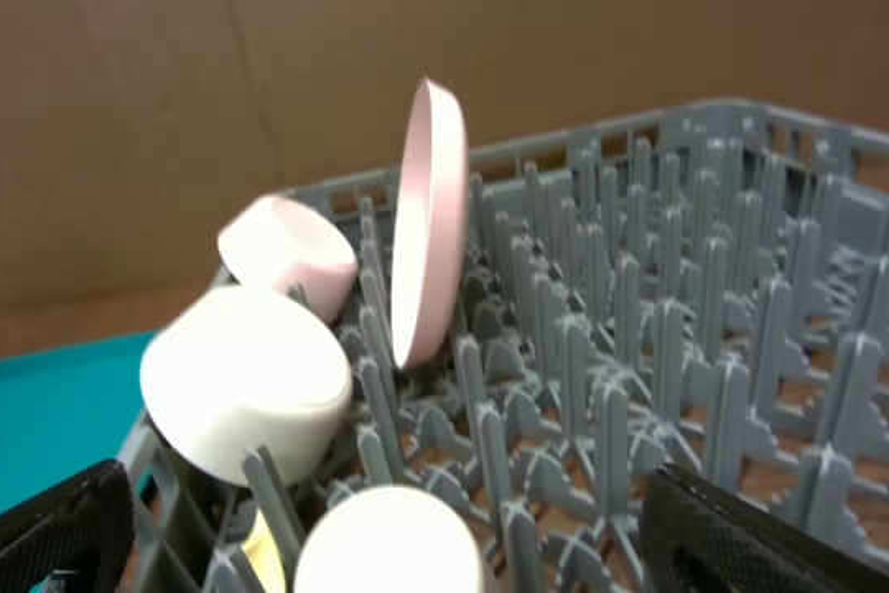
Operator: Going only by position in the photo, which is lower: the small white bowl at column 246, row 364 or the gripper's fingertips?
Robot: The gripper's fingertips
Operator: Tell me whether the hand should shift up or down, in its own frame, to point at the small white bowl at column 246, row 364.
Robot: Down
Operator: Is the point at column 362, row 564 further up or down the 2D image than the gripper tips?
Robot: Down
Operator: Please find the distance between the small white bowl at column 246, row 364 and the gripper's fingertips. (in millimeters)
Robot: 186 mm
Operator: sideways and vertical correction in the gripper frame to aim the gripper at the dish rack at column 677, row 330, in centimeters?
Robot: Right by 14.8 cm, down by 5.9 cm
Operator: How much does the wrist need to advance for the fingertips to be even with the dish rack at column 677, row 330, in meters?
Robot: 0.169 m
